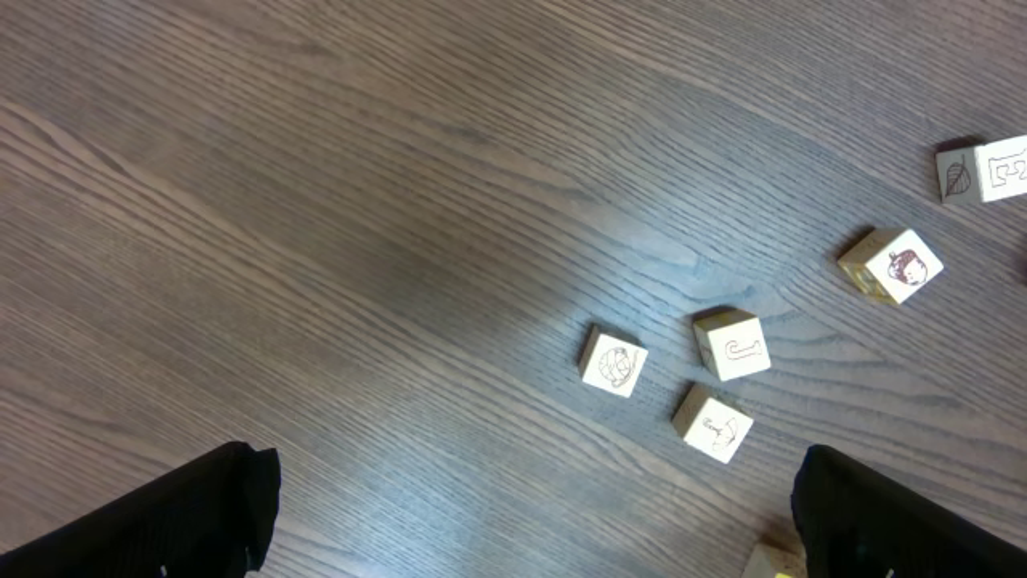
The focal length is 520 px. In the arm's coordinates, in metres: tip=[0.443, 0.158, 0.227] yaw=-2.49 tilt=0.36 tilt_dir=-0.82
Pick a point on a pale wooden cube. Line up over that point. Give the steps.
Pale wooden cube: pixel (982, 170)
Spot straight below the gripper: (527, 309)
Gap right in the picture ≈ 0.239 m
Gap up in the picture ≈ 0.082 m
Picture right, in the arm's axes = (cos(yaw), sin(yaw)) = (cos(-2.49), sin(-2.49)) = (-0.795, -0.606)
Picture up, in the arm's axes = (-sin(yaw), cos(yaw)) = (0.606, -0.795)
Move = gap right × picture right + gap up × picture up = 0.239 × (-0.795, -0.606) + 0.082 × (0.606, -0.795) = (-0.140, -0.210) m
Goal = tip + move = (0.443, 0.158) + (-0.140, -0.210) = (0.303, -0.052) m
Length of the move = √((-0.140)² + (-0.210)²) = 0.252 m
Already lined up (within 0.02 m)? 0.252 ≥ 0.02, so no
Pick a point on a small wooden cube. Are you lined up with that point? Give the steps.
Small wooden cube: pixel (729, 331)
Spot straight below the gripper: (527, 309)
Gap right in the picture ≈ 0.113 m
Gap up in the picture ≈ -0.007 m
Picture right, in the arm's axes = (cos(yaw), sin(yaw)) = (cos(-2.49), sin(-2.49)) = (-0.795, -0.606)
Picture up, in the arm's axes = (-sin(yaw), cos(yaw)) = (0.606, -0.795)
Move = gap right × picture right + gap up × picture up = 0.113 × (-0.795, -0.606) + (-0.007) × (0.606, -0.795) = (-0.094, -0.063) m
Goal = tip + move = (0.443, 0.158) + (-0.094, -0.063) = (0.349, 0.095) m
Length of the move = √((-0.094)² + (-0.063)²) = 0.113 m
Lined up (within 0.02 m)? 0.113 ≥ 0.02, so no
